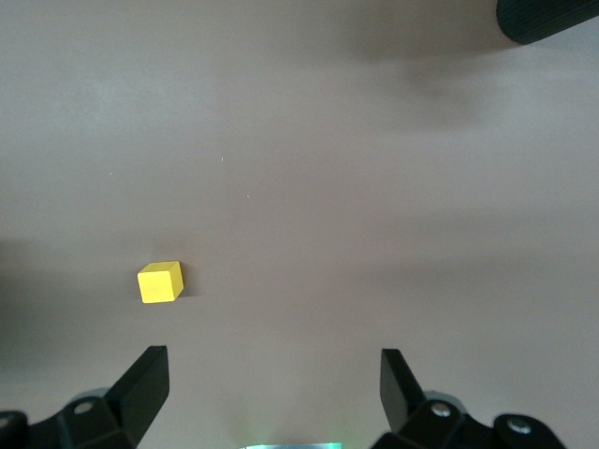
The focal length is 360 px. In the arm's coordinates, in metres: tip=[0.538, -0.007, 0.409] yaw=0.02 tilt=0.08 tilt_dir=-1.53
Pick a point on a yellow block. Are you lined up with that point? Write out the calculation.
Yellow block: at (161, 278)
Spot straight below the gripper: (291, 212)
Offset right in the picture: about -0.195 m
Offset up in the picture: about -0.088 m
Picture right, in the arm's axes = (cos(yaw), sin(yaw)) = (cos(0.02), sin(0.02)) = (1.000, 0.020)
Picture up, in the arm's axes = (-sin(yaw), cos(yaw)) = (-0.020, 1.000)
Move = offset right * picture right + offset up * picture up = -0.195 * (1.000, 0.020) + (-0.088) * (-0.020, 1.000) = (-0.193, -0.092) m
Goal = tip + move = (0.538, -0.007) + (-0.193, -0.092) = (0.345, -0.099) m
Distance to move = sqrt((-0.193)^2 + (-0.092)^2) = 0.214 m
Lined up (within 0.02 m)? 0.214 >= 0.02, so no
